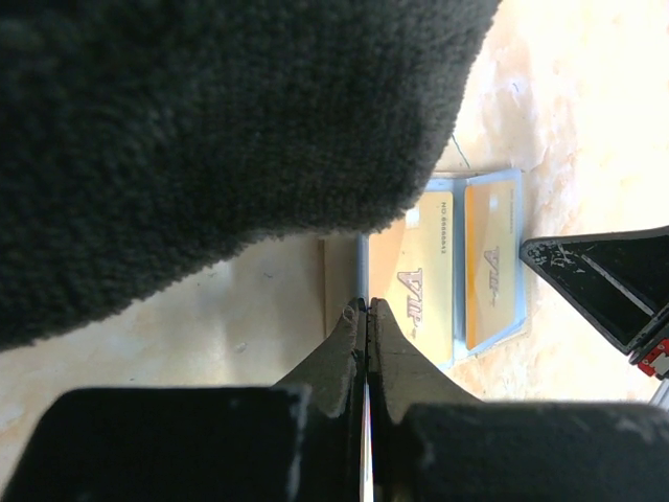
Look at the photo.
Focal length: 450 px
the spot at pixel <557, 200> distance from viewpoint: 0.300 metres.
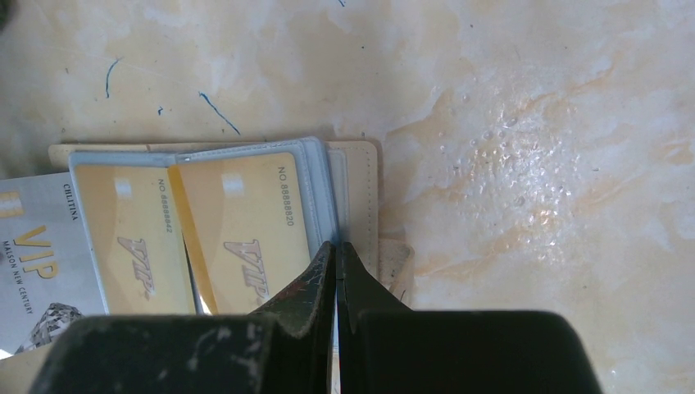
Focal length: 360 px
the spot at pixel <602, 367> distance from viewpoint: 0.147 metres.
